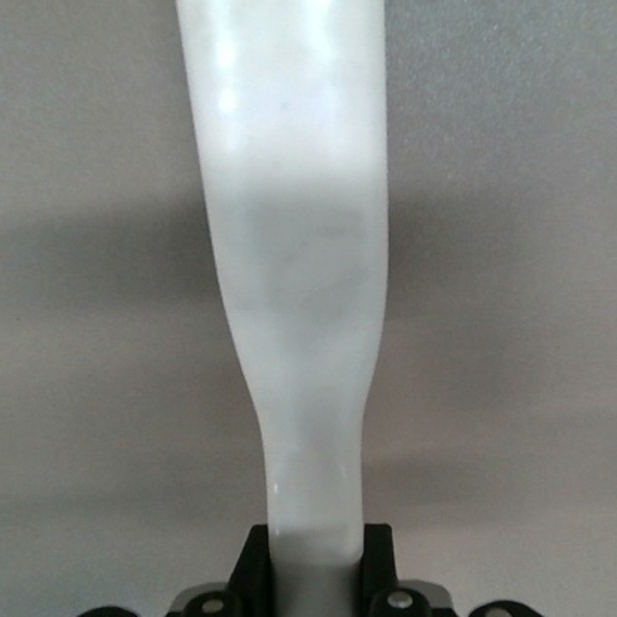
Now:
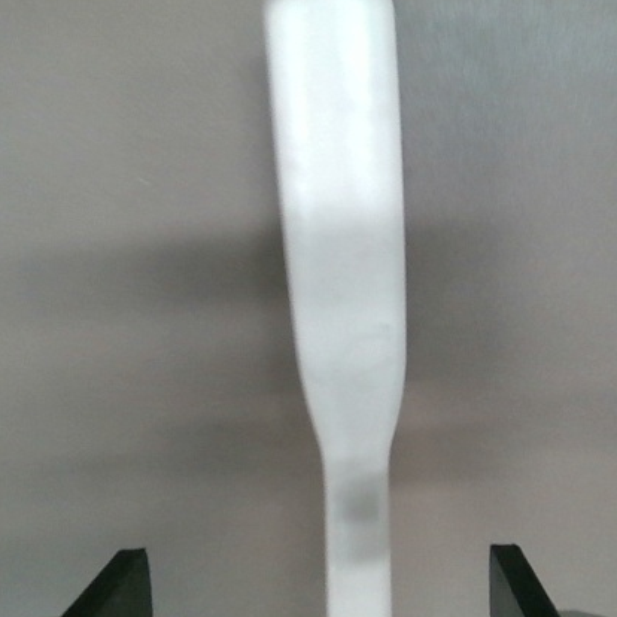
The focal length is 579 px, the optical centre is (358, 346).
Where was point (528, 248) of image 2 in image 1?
[541, 139]
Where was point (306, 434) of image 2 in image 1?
[233, 419]
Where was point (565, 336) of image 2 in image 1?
[594, 270]
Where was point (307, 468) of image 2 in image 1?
[238, 466]
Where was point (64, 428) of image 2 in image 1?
out of view
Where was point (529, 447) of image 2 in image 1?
[542, 430]
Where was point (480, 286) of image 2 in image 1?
[472, 199]
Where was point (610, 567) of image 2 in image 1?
out of view
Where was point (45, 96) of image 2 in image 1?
out of view
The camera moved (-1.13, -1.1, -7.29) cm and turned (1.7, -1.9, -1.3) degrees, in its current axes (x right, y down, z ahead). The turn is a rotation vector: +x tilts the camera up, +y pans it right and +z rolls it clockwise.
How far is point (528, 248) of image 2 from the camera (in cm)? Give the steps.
Same point in image 1: (541, 139)
Lens distortion: small
Without the rotation = (541, 139) rotated by (-1.7, 1.9, 1.3) degrees = (565, 160)
Parallax in y = 160 - 248 = -88 px
Pixels from centre = 160 - 346 = -186 px
Depth = (focal length · move down - pixels from centre · move ahead) / parallax = (579 · (-1.1) - (-186) · (-7.29)) / (-88) = (-636.9 - 1355.94) / (-88) = -1992.84 / (-88) = 22.6 cm
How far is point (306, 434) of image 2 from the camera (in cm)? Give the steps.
Same point in image 1: (233, 419)
Lens distortion: small
Without the rotation = (233, 419) rotated by (-1.7, 1.9, 1.3) degrees = (251, 433)
Parallax in x = 251 - 306 = -55 px
Pixels from centre = 251 - 358 = -107 px
Depth = (focal length · move right - pixels from centre · move ahead) / parallax = (579 · (-1.13) - (-107) · (-7.29)) / (-55) = (-654.27 - 780.03) / (-55) = -1434.3 / (-55) = 26.1 cm
